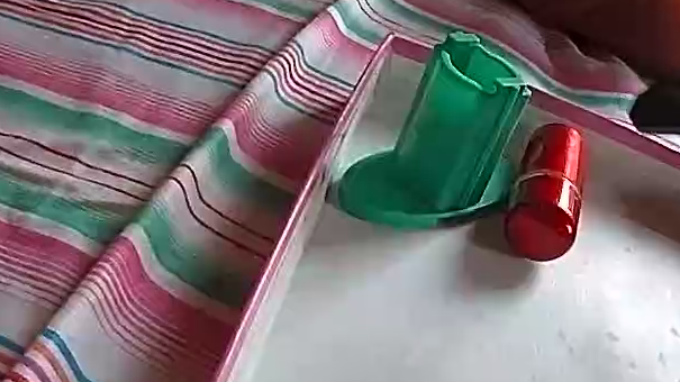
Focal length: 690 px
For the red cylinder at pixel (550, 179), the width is 25 millimeters.
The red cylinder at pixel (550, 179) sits 245 millimeters from the camera.
